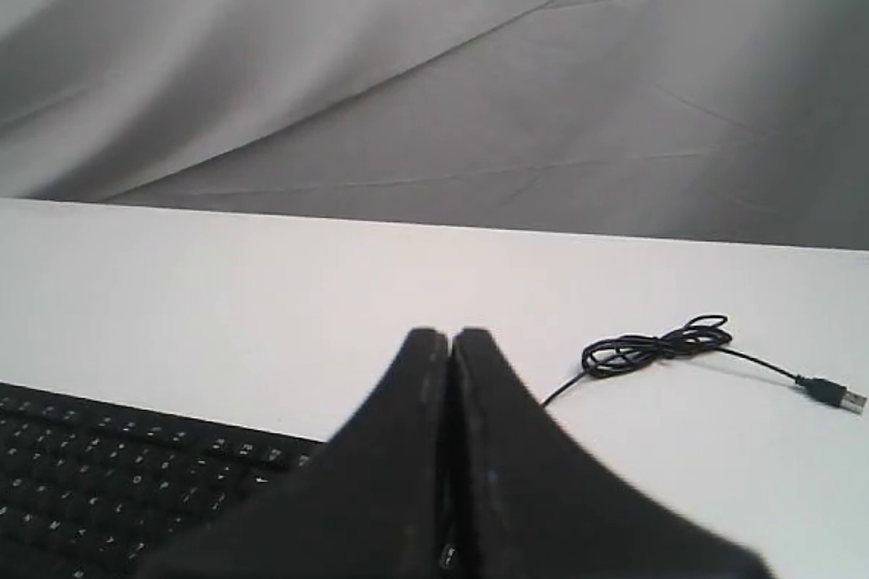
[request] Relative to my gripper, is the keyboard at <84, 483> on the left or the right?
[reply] Going by the photo, left.
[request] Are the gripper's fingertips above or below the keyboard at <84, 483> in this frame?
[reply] The gripper's fingertips appear above the keyboard at <84, 483> in the frame.
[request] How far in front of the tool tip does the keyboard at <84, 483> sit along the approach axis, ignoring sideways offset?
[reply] The keyboard at <84, 483> is 23.9cm ahead.
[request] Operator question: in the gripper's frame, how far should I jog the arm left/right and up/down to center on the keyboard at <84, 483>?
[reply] It's 20.1cm left and 21.6cm down.
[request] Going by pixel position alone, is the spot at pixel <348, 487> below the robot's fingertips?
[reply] Yes.
